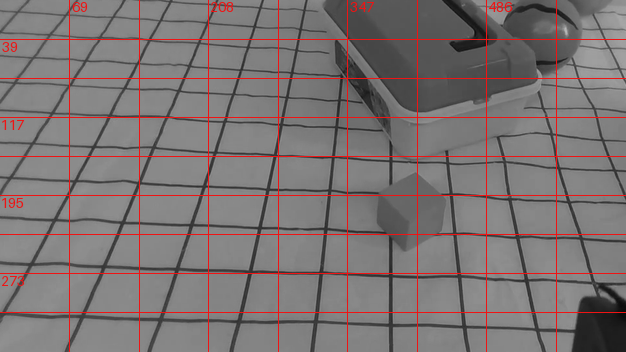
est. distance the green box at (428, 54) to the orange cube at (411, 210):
12.4 cm
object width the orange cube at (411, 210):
5.0 cm
